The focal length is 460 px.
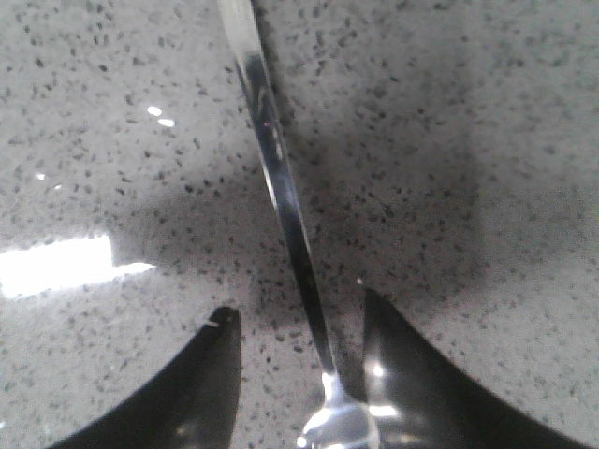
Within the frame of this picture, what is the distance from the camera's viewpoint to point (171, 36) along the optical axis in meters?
0.12

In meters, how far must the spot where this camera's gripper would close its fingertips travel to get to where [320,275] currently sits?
0.03

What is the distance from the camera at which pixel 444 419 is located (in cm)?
6.7

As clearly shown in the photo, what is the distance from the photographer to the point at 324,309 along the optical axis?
14.4 cm

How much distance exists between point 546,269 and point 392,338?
0.08 metres

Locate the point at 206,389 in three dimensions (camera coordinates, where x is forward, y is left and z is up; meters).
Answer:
(0.081, 0.016, -0.031)

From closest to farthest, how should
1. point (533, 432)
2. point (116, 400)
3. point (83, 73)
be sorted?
point (533, 432), point (83, 73), point (116, 400)

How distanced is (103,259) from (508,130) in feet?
0.41

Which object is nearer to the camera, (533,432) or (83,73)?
(533,432)

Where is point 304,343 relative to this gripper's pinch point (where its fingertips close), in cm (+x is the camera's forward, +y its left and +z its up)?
(3.0, 0.0, -0.9)

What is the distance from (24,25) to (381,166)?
102mm

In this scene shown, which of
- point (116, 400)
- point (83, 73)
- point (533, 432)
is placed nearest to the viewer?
point (533, 432)

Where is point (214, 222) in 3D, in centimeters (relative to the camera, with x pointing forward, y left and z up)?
(13.5, 2.4, -0.2)

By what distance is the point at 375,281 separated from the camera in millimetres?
144

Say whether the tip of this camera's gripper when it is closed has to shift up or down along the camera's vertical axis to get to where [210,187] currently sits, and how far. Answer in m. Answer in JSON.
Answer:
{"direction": "up", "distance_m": 0.039}

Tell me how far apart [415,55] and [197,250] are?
0.08 meters

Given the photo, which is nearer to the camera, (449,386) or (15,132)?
(449,386)

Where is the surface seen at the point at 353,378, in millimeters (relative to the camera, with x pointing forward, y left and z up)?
(151, -18, -54)

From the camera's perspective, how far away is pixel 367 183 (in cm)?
13.6

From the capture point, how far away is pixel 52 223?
131 millimetres

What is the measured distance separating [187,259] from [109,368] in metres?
0.04

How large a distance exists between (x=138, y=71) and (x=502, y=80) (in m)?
0.10

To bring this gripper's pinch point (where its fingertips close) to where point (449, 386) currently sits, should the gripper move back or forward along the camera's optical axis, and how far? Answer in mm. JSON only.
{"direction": "back", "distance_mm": 40}

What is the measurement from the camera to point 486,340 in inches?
5.99

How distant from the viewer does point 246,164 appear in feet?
0.43

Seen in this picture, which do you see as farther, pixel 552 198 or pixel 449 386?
pixel 552 198

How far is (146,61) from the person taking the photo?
124 mm
